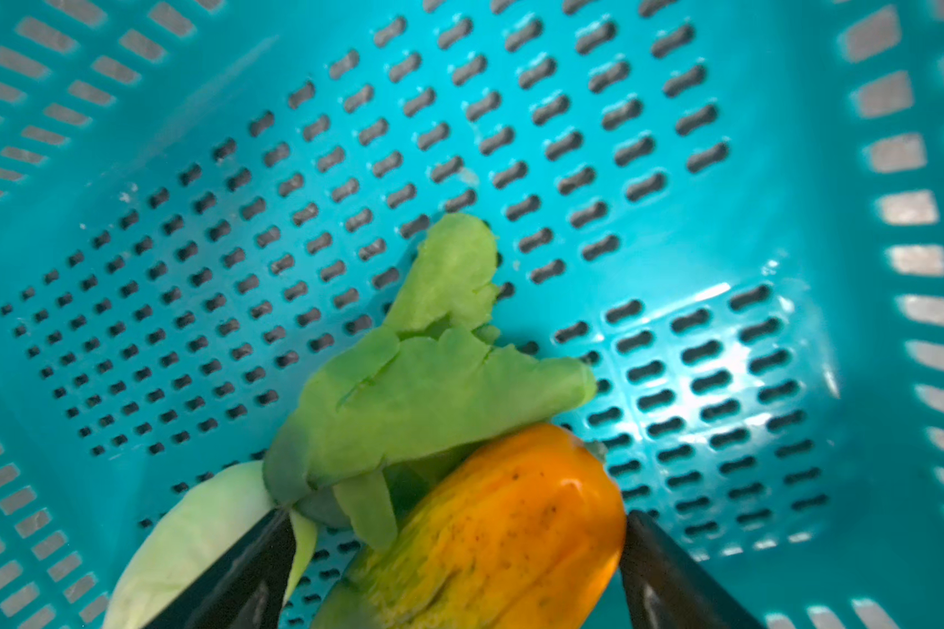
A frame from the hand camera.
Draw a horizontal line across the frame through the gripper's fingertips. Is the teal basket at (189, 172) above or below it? The teal basket at (189, 172) appears above the gripper's fingertips in the frame.
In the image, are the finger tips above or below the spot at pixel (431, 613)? In the image, the finger tips are above the spot at pixel (431, 613).
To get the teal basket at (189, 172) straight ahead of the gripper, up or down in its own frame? It's up in the gripper's frame.
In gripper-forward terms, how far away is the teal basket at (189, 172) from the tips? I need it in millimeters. About 73 millimeters along the axis.
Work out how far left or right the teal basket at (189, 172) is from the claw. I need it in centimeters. I'd say 8.8 centimeters to the left.
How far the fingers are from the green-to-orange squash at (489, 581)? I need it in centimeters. 1.4 centimeters.
